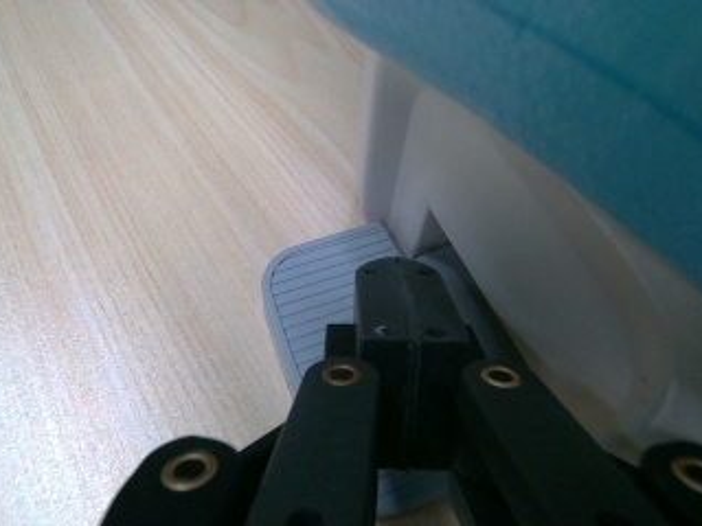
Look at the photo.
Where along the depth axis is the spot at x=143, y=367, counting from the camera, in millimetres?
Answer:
Around 114 millimetres
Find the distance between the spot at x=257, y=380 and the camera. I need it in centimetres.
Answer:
Around 11.5 centimetres
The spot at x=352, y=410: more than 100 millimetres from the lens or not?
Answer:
No
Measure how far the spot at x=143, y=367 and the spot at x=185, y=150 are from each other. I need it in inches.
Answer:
Around 2.9 inches
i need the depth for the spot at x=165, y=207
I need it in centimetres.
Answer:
Around 14.1 centimetres
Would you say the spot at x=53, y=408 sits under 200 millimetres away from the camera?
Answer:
Yes
